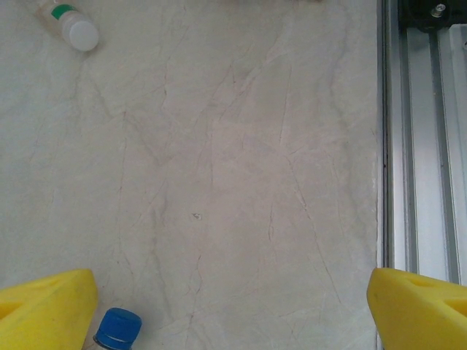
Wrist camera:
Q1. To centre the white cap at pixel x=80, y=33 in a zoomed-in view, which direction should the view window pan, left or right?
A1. left

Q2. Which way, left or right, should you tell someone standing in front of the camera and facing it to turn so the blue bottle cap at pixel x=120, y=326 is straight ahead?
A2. right

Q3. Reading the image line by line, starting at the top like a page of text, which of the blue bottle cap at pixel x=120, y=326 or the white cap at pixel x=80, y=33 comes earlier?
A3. the white cap

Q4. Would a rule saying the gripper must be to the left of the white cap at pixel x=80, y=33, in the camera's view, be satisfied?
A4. no

